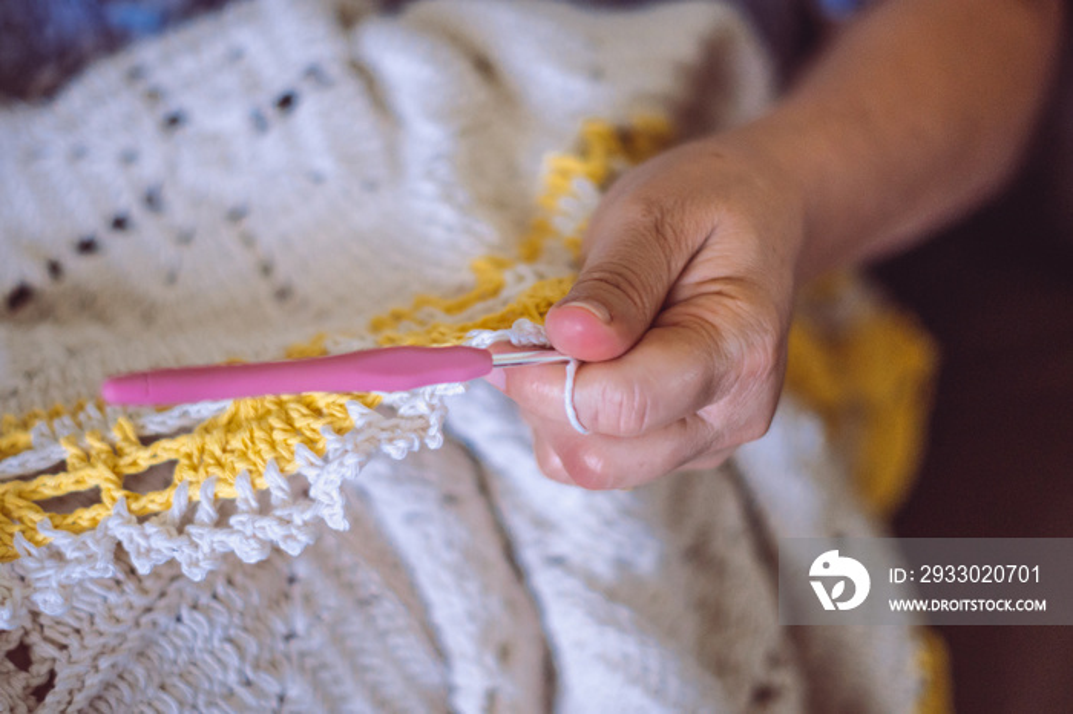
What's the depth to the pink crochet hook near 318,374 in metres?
0.268 m
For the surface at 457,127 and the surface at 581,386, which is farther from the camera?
the surface at 457,127
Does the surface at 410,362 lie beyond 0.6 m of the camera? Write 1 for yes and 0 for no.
0
